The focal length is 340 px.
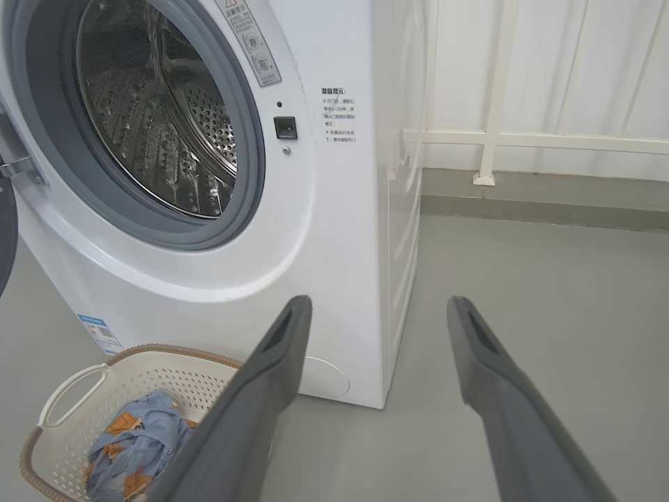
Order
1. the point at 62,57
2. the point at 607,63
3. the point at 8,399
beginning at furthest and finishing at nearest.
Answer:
the point at 607,63
the point at 8,399
the point at 62,57

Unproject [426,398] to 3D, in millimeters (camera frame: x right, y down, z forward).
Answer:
(152, 246, 567)

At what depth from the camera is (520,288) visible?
0.769 metres

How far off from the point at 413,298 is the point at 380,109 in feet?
1.802

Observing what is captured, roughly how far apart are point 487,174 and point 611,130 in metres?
0.369

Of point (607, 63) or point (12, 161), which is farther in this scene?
point (607, 63)

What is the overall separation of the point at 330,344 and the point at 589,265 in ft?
2.416

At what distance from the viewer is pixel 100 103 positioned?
1.715ft

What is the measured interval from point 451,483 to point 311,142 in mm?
472

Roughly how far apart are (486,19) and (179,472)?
1.143 meters

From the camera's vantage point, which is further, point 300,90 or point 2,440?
point 2,440

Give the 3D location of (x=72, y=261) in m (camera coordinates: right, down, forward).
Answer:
(-0.393, 0.016, 0.548)

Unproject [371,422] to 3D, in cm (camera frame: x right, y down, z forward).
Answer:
(5.8, 27.1, 54.5)

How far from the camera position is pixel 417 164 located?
60.5 centimetres

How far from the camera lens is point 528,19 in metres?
0.870

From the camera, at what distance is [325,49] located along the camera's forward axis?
273mm

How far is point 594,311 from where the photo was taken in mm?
684

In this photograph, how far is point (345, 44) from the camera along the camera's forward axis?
0.266 meters

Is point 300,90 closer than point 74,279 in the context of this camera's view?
Yes

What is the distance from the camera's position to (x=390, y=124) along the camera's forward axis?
1.125 ft

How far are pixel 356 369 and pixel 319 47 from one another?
400 mm

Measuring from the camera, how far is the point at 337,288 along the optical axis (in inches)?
16.31

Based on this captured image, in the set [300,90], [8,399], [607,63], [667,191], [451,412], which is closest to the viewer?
[300,90]
